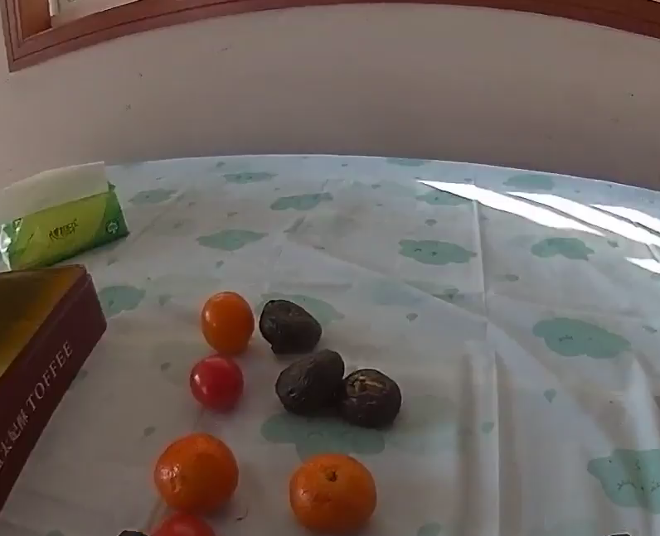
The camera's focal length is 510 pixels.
(1) Tell me the distance from the viewpoint to the spot at pixel (89, 102).
[A] 38.8 inches [B] 21.1 inches
Solution: [A]
(2) Range to the spot at pixel (616, 7)?
[A] 54.0 inches [B] 25.4 inches
Solution: [B]
(3) Is the distance from the camera to the spot at pixel (20, 506) greater than the distance to the spot at pixel (397, 27)?
[A] No [B] Yes
Solution: [A]
(4) Which is farther out, the spot at pixel (473, 272) or the spot at pixel (517, 81)?
[A] the spot at pixel (517, 81) [B] the spot at pixel (473, 272)
Solution: [A]
(5) Report the depth value at the spot at pixel (471, 352).
[A] 23.7 inches [B] 6.0 inches [C] 3.0 inches [D] 11.9 inches
Solution: [D]
(6) Could you work out the distance between the spot at pixel (397, 27) and the spot at pixel (20, 506)?
[A] 57.6 inches [B] 31.9 inches
Solution: [B]
